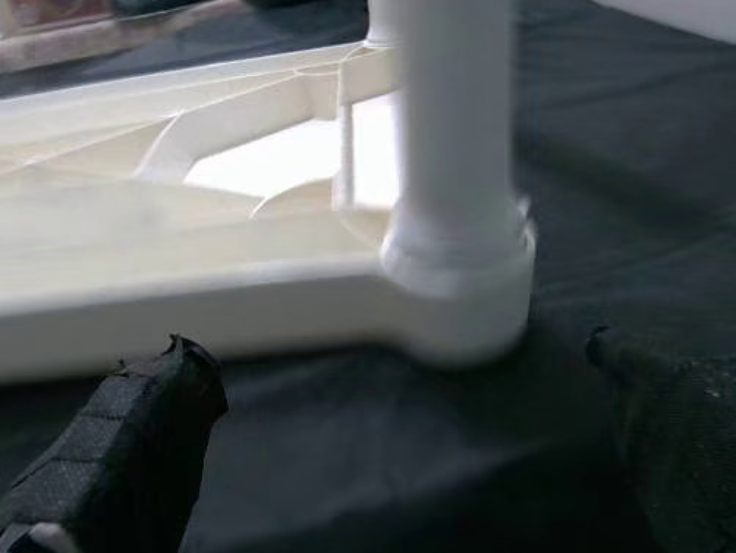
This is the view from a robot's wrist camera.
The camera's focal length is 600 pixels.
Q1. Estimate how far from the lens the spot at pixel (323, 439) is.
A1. 16.3 cm

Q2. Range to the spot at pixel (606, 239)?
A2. 22.3 cm

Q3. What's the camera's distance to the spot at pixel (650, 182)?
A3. 25.5 cm

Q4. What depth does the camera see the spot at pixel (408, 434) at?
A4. 16.1 cm

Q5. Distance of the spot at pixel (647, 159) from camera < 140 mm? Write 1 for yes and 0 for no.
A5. 0

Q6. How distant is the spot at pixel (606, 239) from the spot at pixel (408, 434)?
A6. 11.6 cm

